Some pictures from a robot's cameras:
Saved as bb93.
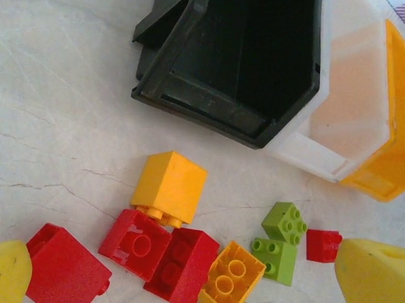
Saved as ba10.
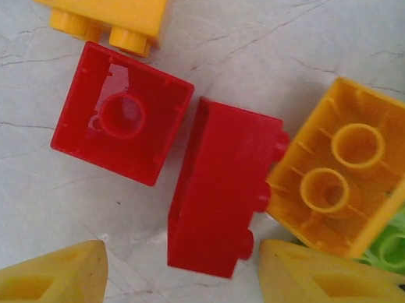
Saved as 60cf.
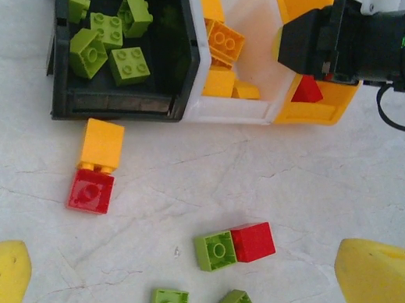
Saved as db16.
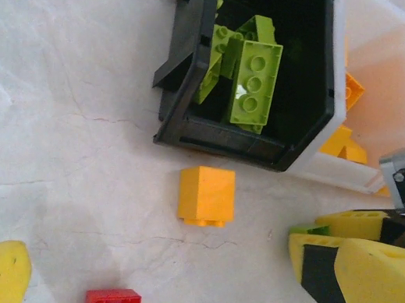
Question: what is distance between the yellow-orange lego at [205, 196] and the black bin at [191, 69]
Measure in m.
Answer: About 0.092 m.

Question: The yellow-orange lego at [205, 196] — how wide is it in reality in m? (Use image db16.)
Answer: Just about 0.043 m.

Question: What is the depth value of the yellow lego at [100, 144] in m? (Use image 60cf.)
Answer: Its depth is about 0.257 m.

